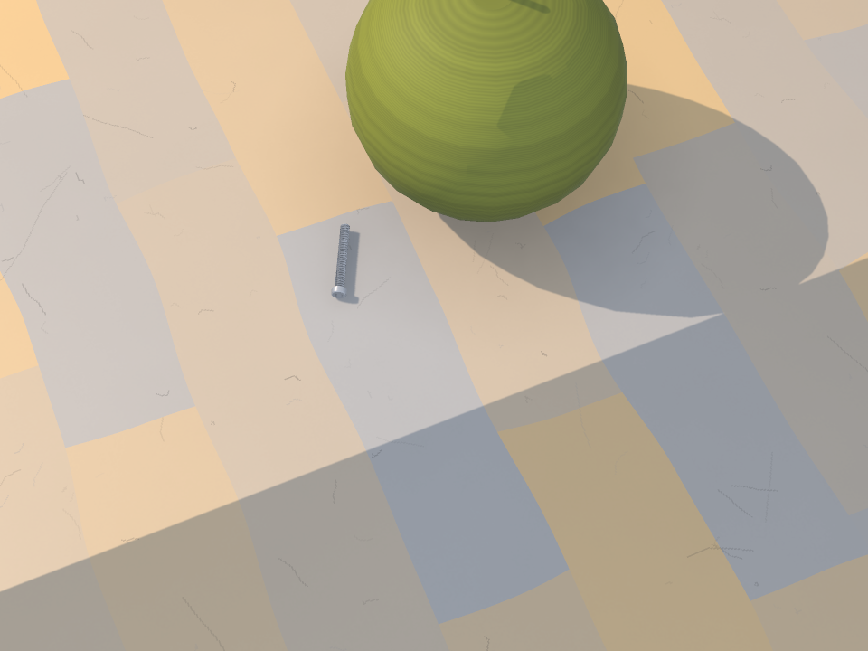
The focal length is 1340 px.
[request] If I'm looking through this camera, how far away is the bolt at (341, 263) (centimeters)?
[reply] roughly 40.6cm
[request] depth from camera for the point at (515, 168)
Use centimeters.
[reply] roughly 36.7cm
[request] dist the point at (343, 545) to the bolt at (341, 263) (centimeters)?
[reply] roughly 8.8cm
[request] The point at (502, 109) is how far from the camera (centimeters)?
[reply] roughly 35.8cm
[request] Estimate how far from the lens the point at (363, 322) is. Use centimeters.
[reply] roughly 40.0cm
